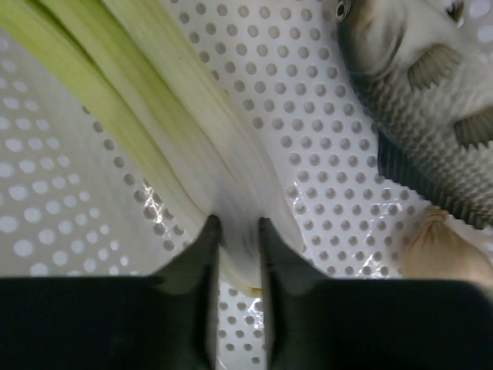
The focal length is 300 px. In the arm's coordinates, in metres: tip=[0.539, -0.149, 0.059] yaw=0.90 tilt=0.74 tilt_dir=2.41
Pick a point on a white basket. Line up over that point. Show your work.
White basket: at (81, 213)
Going straight down, the gripper lands at: (242, 219)
Offset right in the picture ≈ -0.087 m
Offset up in the picture ≈ 0.002 m
Picture right, in the arm's axes = (cos(yaw), sin(yaw)) = (cos(0.90), sin(0.90)) = (0.622, 0.783)
Picture up, in the arm's axes = (-sin(yaw), cos(yaw)) = (-0.783, 0.622)
Move = offset right · picture right + offset up · picture up = -0.087 · (0.622, 0.783) + 0.002 · (-0.783, 0.622) = (-0.056, -0.067) m
Goal = tip + move = (0.539, -0.149) + (-0.056, -0.067) = (0.483, -0.216) m
Length of the move = √((-0.056)² + (-0.067)²) = 0.087 m
Lined up before moving (within 0.02 m)? 0.087 ≥ 0.02, so no
